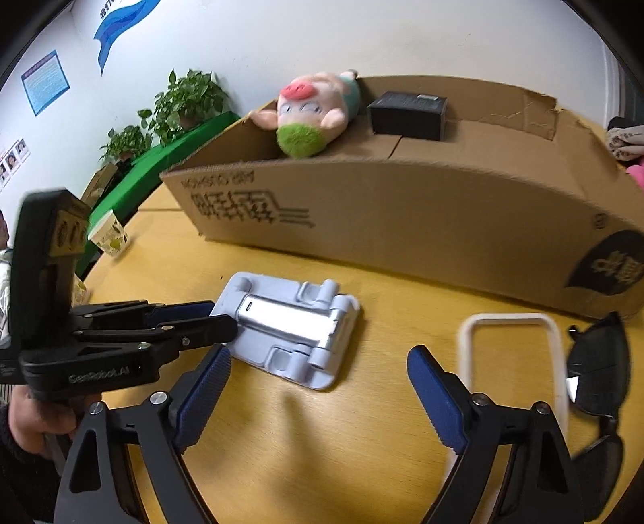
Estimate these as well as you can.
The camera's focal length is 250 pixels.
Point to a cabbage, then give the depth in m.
Not in frame.
How far into the scene is the phone case, counting from the camera? No need to be exact.
Approximately 0.11 m.
What's the range from the camera to the spot at [513, 281]? No need to be exact.
Approximately 0.11 m.
how far is it the spot at [467, 170] to the spot at [504, 275]
No need to be exact.
Approximately 0.07 m.
